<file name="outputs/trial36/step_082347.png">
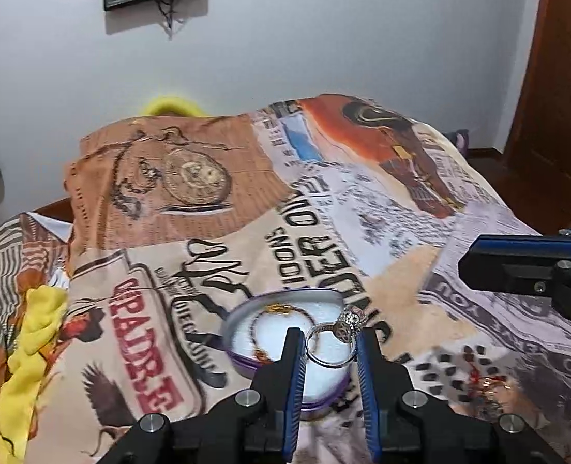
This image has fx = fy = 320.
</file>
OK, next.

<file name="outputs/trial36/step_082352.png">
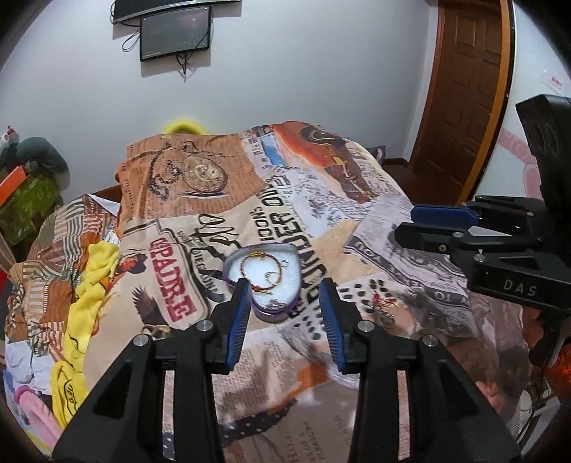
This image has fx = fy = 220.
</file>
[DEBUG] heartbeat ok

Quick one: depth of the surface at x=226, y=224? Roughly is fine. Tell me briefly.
Looks like 41 centimeters.
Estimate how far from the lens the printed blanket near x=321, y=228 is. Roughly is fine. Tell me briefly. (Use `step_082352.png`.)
35 centimeters from the camera.
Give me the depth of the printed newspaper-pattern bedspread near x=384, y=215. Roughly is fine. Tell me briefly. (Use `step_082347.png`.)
35 centimeters from the camera.
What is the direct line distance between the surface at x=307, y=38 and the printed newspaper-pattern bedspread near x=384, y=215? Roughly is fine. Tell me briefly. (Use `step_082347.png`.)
Just about 118 centimeters.
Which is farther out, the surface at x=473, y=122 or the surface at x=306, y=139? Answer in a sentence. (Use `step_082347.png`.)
I'd go with the surface at x=473, y=122.
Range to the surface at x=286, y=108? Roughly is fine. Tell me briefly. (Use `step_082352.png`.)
131 centimeters, roughly.
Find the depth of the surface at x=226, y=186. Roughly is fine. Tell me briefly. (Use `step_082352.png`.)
Approximately 55 centimeters.
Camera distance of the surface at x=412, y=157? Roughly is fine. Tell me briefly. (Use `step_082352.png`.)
Somewhere near 190 centimeters.
